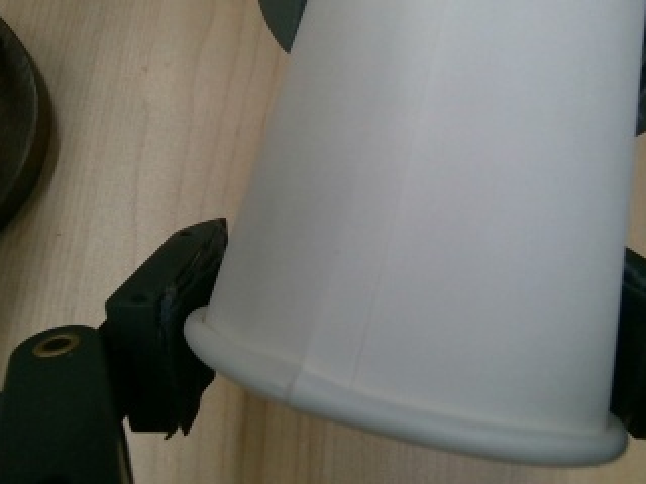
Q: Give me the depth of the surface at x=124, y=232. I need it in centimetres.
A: 15 centimetres
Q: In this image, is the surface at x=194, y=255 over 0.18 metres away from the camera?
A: no
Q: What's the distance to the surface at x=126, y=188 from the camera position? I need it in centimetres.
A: 15 centimetres
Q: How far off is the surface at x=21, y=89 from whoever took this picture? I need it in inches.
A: 6 inches
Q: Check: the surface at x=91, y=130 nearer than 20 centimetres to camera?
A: yes
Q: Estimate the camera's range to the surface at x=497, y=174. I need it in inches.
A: 2 inches
